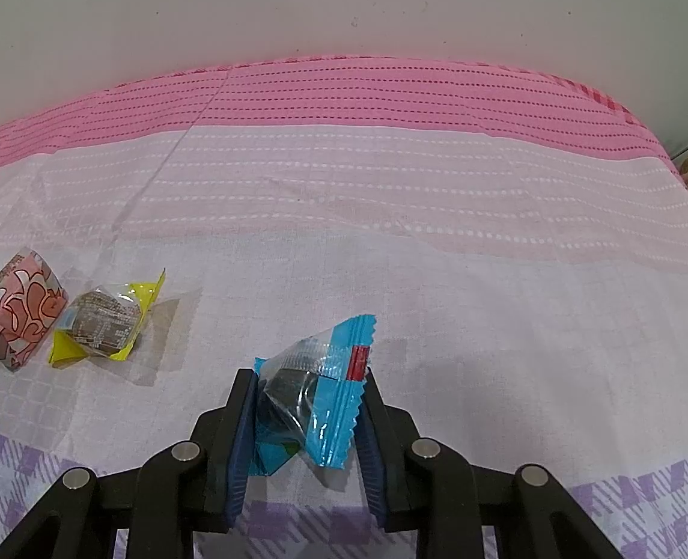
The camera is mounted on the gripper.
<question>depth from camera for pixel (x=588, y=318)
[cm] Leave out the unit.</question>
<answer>13.2</answer>
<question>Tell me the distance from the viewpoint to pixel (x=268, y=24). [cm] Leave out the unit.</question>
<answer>28.8</answer>
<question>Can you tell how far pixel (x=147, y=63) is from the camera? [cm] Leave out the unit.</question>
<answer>30.6</answer>
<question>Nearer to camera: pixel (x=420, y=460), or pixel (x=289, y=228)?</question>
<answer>pixel (x=420, y=460)</answer>
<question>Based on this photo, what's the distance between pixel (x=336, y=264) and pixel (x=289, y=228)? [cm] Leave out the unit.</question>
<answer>3.0</answer>
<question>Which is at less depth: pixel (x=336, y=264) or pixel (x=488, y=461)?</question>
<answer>pixel (x=488, y=461)</answer>
